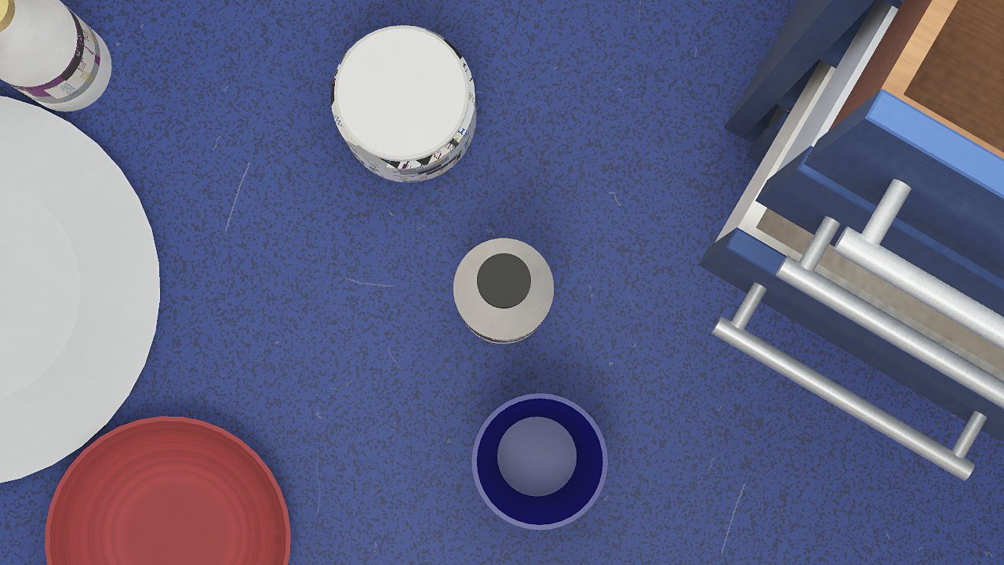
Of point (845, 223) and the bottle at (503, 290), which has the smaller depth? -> Point (845, 223)
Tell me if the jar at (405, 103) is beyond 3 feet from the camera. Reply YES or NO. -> YES
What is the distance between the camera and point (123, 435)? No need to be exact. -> About 4 feet
